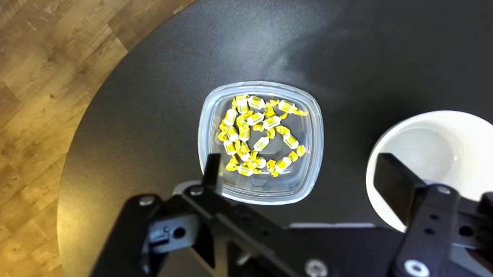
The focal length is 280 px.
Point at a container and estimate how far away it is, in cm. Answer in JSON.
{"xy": [262, 189], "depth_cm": 44.8}
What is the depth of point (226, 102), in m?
0.431
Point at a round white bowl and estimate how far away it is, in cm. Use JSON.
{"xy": [439, 141], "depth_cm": 39.2}
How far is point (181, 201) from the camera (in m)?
0.112
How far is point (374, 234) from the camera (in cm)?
9.3
